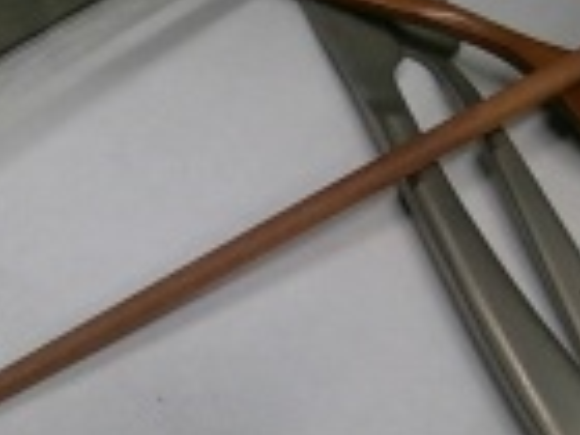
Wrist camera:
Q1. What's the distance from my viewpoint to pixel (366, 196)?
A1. 21.4 cm

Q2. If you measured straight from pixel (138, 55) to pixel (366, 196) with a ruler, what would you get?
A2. 7.6 cm

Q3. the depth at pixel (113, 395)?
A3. 16.5 cm

